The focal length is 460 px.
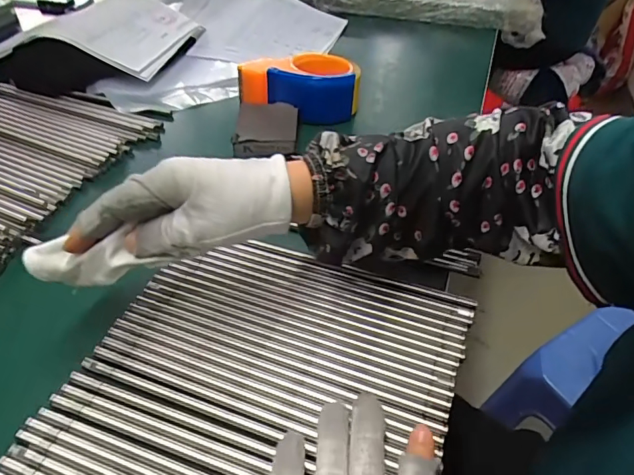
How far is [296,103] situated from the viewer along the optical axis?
0.540 metres

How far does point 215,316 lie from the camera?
1.158 feet

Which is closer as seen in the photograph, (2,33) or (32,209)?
(32,209)

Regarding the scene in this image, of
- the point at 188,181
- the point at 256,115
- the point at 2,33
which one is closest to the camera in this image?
the point at 188,181

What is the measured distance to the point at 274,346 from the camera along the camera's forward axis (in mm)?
336

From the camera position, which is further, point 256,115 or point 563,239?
point 256,115

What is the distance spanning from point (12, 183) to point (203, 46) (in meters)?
0.357

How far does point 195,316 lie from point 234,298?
0.032 m

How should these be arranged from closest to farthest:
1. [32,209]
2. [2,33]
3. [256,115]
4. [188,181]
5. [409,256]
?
[188,181]
[409,256]
[32,209]
[256,115]
[2,33]

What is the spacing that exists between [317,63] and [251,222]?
14.88 inches

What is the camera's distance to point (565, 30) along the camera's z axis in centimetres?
120.0

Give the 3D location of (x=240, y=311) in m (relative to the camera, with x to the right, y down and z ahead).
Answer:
(-0.059, 0.057, 0.356)

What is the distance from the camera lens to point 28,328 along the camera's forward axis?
1.120ft

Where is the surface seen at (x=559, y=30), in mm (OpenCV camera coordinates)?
(624, -532, 1187)

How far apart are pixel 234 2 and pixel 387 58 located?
0.942 ft

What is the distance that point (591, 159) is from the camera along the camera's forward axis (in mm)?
267

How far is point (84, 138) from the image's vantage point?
51.7 centimetres

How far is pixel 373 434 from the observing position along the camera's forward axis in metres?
0.271

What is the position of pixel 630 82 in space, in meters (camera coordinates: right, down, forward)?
(1.368, -0.676, 2.016)

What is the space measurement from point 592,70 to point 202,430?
1.486 metres

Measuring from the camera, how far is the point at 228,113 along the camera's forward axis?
0.577m

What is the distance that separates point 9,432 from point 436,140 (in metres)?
0.326

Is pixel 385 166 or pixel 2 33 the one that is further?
pixel 2 33
